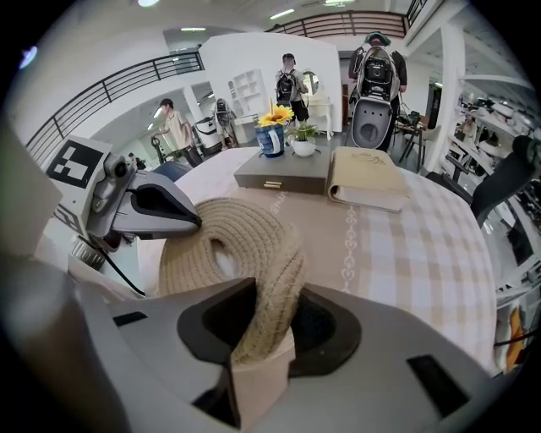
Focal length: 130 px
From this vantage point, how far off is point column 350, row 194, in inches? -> It's roughly 8.6 inches from the lens.
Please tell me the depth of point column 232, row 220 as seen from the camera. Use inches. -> The camera is 6.2 inches from point column 232, row 220.
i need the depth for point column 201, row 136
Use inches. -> It's about 119.8 inches away.
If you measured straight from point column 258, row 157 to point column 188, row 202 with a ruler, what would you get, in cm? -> My estimate is 27.3 centimetres.
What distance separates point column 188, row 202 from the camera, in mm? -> Close to 151 millimetres.
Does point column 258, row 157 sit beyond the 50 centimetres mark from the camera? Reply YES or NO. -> NO
